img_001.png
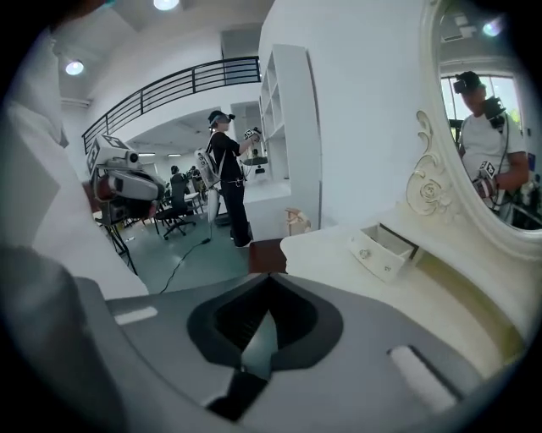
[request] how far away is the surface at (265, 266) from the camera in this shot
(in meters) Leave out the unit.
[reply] 0.85
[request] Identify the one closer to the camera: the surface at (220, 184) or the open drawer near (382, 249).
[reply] open drawer near (382, 249)
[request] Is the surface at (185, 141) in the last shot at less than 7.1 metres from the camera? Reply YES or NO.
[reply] YES.
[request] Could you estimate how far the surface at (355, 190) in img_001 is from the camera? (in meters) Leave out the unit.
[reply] 0.65
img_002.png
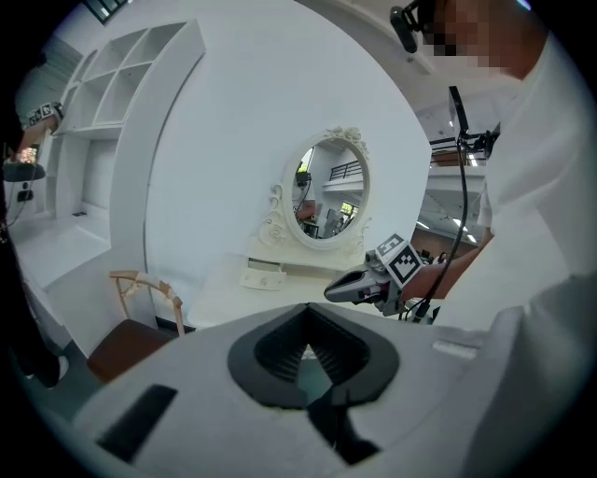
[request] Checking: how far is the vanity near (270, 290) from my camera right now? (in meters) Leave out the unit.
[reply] 0.57
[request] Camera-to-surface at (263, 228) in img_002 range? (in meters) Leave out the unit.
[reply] 0.71
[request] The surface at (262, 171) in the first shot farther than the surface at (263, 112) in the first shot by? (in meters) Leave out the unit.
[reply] 0.99
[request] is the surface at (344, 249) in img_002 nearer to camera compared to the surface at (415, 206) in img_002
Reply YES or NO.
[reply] YES.
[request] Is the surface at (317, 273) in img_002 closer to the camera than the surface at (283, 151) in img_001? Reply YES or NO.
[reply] YES.
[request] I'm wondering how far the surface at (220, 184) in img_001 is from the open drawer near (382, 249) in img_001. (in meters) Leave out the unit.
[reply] 1.48
